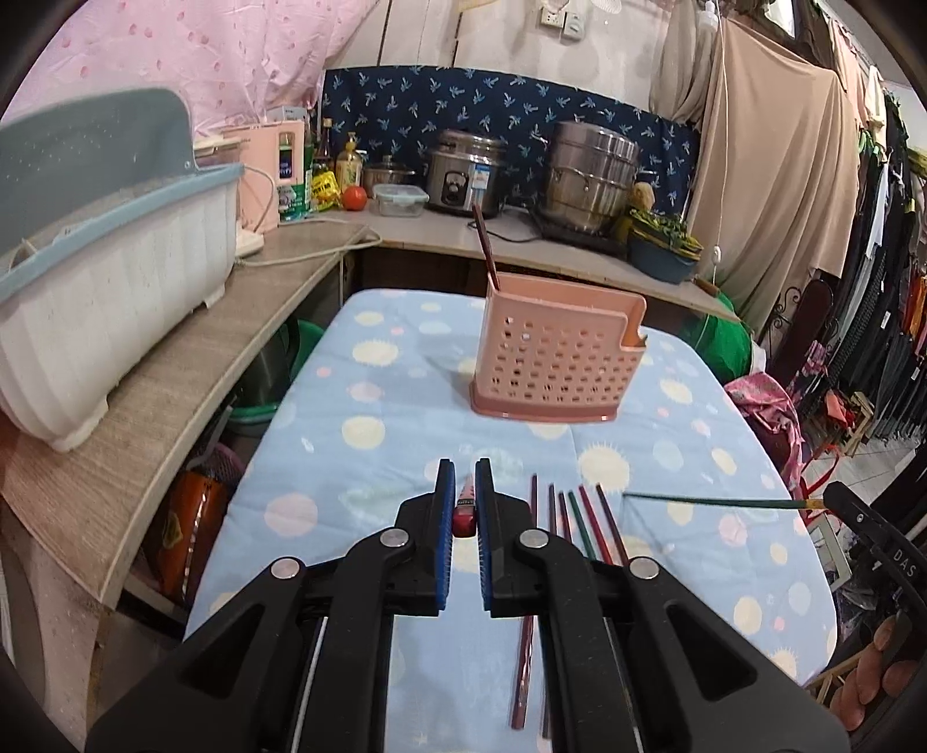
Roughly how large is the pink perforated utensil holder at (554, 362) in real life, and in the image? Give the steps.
True size ≈ 16.0 cm
Edges: (549, 421), (571, 282)
Apparent size = √((571 - 549)² + (421 - 282)²) = 141 px
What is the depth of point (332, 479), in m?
0.300
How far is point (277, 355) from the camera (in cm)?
64.0
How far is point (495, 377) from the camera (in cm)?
37.3
